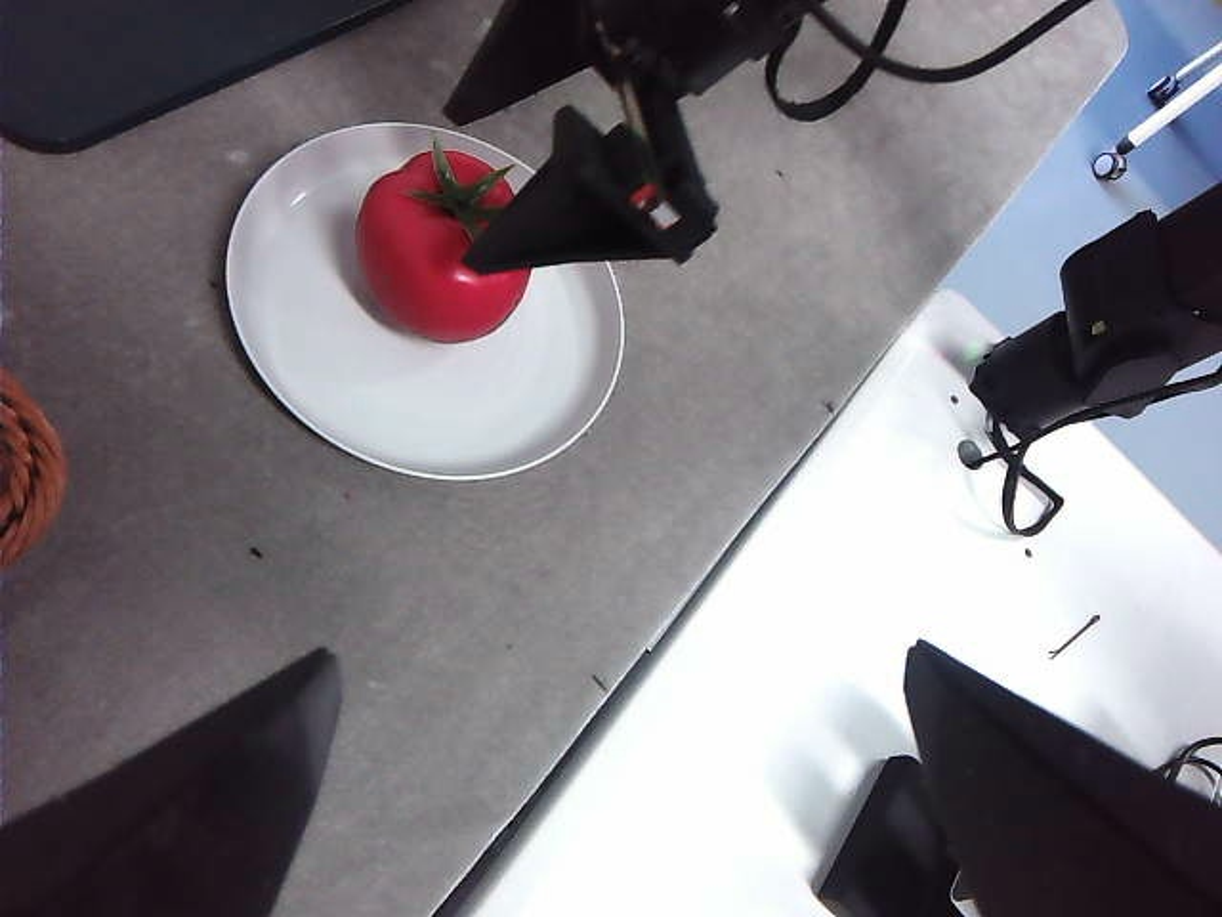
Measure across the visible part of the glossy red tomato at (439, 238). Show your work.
Actual size ≈ 8.2 cm
Endpoints: (424, 152), (458, 342)
Size in the image = √((458 − 424)² + (342 − 152)²) = 193 px
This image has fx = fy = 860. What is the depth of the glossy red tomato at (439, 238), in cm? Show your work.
Distance from the camera = focal length × actual size / size in the image = 860 × 8.2 / 193 = 36.5 cm
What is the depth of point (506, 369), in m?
0.429
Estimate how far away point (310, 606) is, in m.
0.358
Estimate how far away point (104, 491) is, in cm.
34.1
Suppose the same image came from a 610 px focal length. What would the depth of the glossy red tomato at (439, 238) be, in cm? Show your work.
Distance from the camera = focal length × actual size / size in the image = 610 × 8.2 / 193 = 25.9 cm
